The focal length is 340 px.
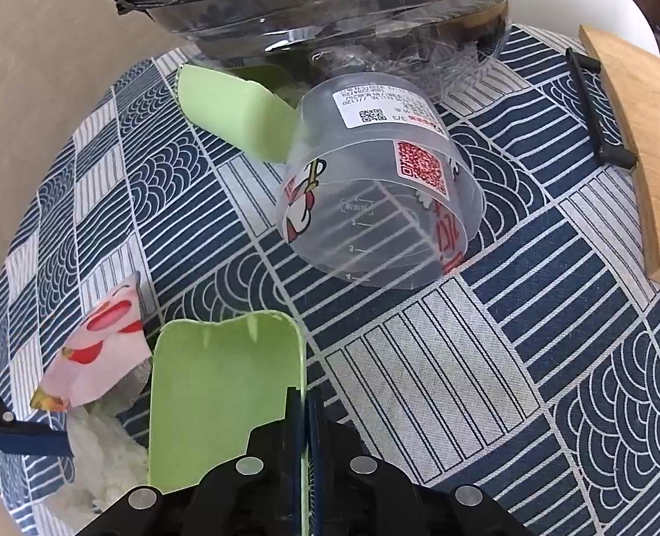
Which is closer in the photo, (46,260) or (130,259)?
(130,259)

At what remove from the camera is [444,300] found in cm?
15.0

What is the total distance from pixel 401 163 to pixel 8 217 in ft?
2.217

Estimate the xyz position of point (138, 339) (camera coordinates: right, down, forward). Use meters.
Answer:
(-0.084, 0.030, 0.132)

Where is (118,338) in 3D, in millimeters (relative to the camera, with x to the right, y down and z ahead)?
(-96, 30, 133)

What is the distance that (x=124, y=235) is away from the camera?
0.230 meters

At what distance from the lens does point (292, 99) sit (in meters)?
0.167

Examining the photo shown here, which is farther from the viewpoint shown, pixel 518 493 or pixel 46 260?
pixel 46 260

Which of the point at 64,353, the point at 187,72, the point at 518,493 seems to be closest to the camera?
the point at 518,493

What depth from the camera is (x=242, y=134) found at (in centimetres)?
16.7

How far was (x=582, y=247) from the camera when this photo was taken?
140 mm

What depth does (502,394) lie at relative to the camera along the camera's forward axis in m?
0.126

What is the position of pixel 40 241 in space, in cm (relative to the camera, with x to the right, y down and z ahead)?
(-31.8, -4.2, 28.2)

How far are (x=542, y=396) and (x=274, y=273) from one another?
145 millimetres

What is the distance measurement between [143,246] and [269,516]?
0.685 ft

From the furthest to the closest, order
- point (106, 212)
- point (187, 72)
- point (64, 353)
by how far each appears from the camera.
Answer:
point (106, 212), point (187, 72), point (64, 353)

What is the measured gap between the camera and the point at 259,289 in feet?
0.582

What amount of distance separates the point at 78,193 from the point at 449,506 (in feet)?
1.288

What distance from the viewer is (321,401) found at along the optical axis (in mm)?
105

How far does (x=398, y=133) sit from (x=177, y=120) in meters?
0.250

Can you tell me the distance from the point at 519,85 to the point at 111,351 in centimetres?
29.4

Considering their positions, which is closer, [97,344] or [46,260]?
[97,344]

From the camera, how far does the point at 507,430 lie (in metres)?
0.119
